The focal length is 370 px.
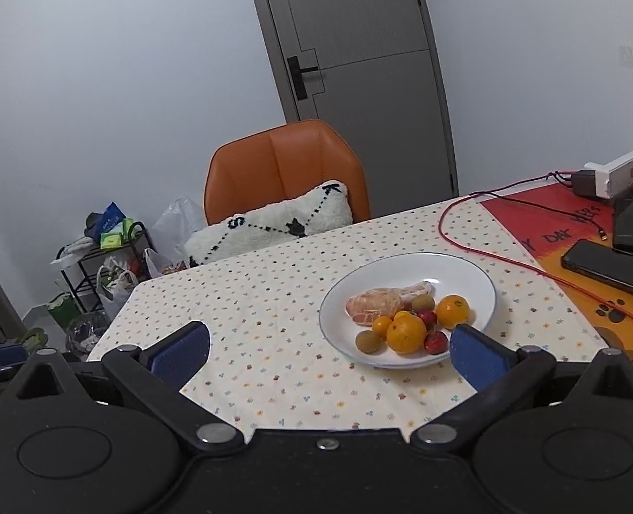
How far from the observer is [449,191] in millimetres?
2169

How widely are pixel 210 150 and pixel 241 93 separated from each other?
0.36m

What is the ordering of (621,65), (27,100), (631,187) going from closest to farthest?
(631,187) → (621,65) → (27,100)

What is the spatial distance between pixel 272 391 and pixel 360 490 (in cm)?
38.2

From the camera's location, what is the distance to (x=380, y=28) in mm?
1718

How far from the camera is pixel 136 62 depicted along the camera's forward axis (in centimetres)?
172.1

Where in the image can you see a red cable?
(519,261)

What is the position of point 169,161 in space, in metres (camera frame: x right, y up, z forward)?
(-0.852, 0.541, 2.001)

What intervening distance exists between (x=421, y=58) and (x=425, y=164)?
2.049 ft

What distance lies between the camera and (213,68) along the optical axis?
178.5cm

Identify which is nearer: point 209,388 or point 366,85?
point 209,388

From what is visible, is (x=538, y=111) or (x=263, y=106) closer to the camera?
(x=538, y=111)

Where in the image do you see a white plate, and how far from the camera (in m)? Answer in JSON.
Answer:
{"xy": [464, 269], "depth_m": 0.455}

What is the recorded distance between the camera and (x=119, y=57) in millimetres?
1693

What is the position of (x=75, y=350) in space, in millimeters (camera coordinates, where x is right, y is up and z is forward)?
(-1404, -564, 1812)

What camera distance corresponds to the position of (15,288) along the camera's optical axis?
2310 millimetres

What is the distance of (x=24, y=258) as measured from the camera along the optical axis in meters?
2.22

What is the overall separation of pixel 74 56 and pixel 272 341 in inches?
87.28

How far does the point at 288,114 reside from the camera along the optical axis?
191.6 centimetres
